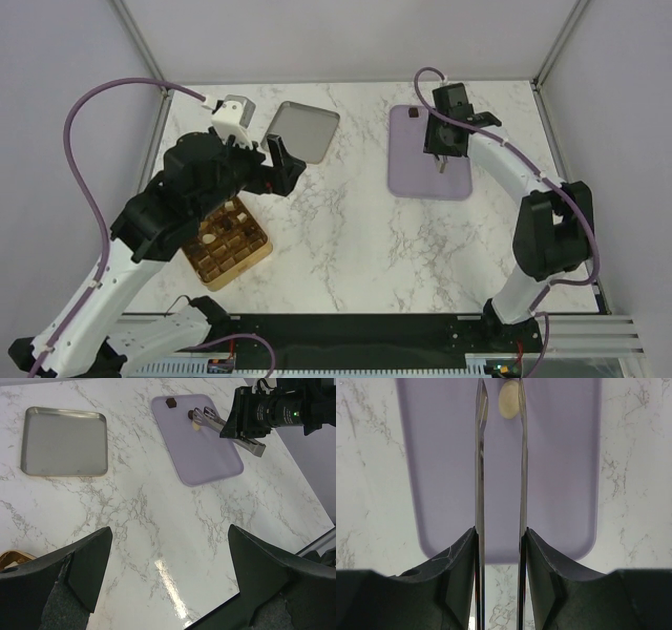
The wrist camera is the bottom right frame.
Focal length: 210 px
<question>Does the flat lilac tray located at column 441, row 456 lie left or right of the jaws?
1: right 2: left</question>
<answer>2: left</answer>
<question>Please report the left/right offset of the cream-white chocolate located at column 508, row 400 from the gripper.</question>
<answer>Right: 0.9 cm.</answer>
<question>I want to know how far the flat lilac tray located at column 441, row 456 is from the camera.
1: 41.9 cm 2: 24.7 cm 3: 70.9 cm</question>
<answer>2: 24.7 cm</answer>
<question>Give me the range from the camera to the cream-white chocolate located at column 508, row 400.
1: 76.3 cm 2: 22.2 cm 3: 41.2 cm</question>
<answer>2: 22.2 cm</answer>
